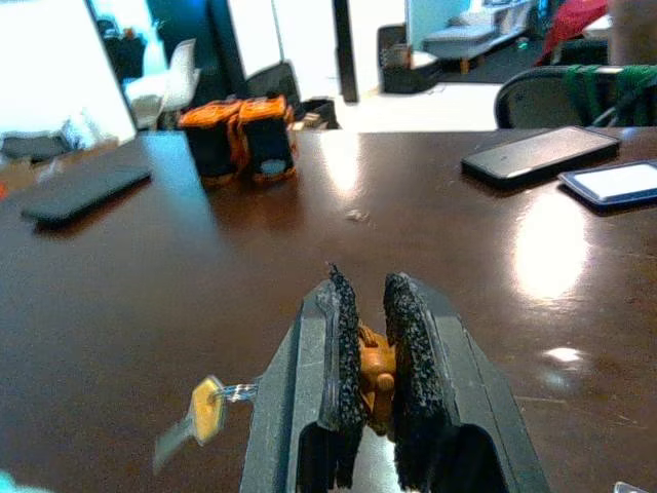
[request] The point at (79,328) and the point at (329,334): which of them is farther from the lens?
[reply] the point at (79,328)
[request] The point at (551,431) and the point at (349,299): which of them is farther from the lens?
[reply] the point at (551,431)
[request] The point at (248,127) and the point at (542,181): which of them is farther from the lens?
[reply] the point at (248,127)
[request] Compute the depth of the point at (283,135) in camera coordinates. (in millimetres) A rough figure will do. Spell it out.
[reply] five hundred twenty-three millimetres
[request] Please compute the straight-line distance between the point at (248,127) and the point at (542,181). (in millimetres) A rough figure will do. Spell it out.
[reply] three hundred thirty-eight millimetres
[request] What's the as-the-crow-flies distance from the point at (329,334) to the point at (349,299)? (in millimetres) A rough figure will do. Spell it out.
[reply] fourteen millimetres
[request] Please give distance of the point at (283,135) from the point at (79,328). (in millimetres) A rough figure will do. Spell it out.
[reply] three hundred twelve millimetres
